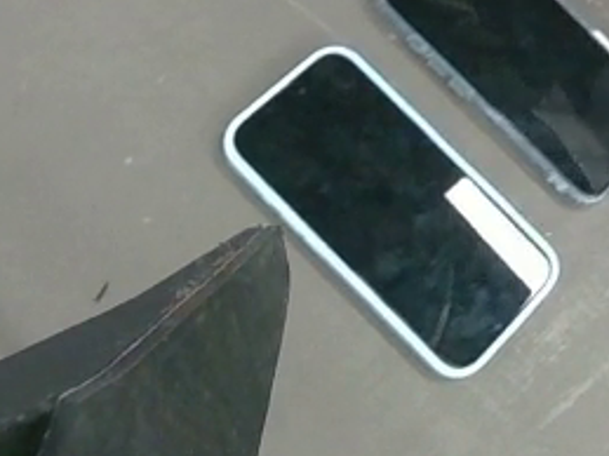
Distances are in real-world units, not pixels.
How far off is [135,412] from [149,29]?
1.159 feet

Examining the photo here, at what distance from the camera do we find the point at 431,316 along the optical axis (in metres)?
0.399

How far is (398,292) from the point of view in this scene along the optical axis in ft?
1.316

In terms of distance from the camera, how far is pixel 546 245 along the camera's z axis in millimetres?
411

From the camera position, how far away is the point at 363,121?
416 mm

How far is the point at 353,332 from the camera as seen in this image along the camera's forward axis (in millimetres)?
405

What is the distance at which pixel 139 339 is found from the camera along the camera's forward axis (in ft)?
0.340

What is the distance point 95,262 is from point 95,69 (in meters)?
0.086

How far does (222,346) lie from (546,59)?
35.0 cm

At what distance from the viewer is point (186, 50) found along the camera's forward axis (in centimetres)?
42.9

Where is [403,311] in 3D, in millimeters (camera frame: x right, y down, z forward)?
(43, 36, 399)

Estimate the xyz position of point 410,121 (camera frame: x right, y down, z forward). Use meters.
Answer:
(0.048, -0.049, 0.418)

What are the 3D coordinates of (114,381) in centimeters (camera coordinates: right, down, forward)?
(-1.7, 1.4, 9.3)

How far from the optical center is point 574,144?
0.425 meters

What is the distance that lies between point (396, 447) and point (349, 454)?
20 mm

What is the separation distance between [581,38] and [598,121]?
0.044 metres

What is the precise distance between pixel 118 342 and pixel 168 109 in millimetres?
327

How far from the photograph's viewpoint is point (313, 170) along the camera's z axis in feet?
1.344
